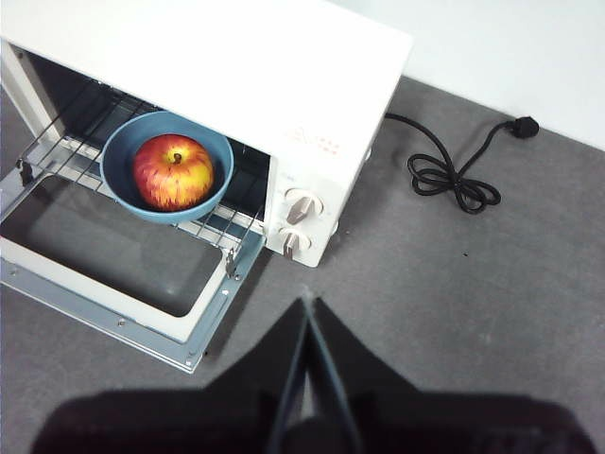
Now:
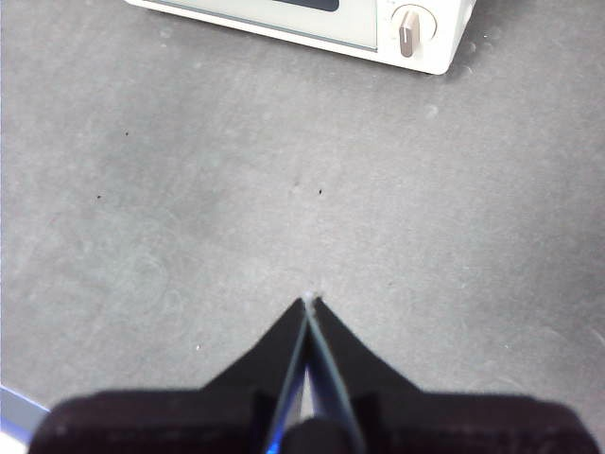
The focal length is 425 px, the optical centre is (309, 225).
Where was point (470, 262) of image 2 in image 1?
hidden
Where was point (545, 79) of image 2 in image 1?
[385, 274]
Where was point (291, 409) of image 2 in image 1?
on the gripper
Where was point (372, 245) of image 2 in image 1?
hidden
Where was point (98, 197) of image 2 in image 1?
out of view
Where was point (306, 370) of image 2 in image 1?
on the gripper
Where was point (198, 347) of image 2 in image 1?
out of view
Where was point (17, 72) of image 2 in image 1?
out of view
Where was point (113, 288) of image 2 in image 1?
out of view
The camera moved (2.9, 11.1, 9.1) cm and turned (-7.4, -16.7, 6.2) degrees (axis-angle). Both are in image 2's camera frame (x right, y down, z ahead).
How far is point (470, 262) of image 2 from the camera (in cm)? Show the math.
Match in image 1: hidden, so can't triangulate
Depth: about 34.6 cm
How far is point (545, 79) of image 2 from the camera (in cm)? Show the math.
Match in image 1: (385, 274)
Lens distortion: small
With the camera's turn undone = (385, 274) rotated by (7.4, 16.7, -6.2) degrees = (526, 204)
Disparity in y = 204 - 79 = 125 px
Pixels from centre = 204 - 225 = -21 px
Depth = (focal length * move down - pixels from centre * move ahead) / disparity = (425 * 11.1 - (-21) * 9.1) / 125 = (4717.5 - (-191.1)) / 125 = 4908.6 / 125 = 39.3 cm
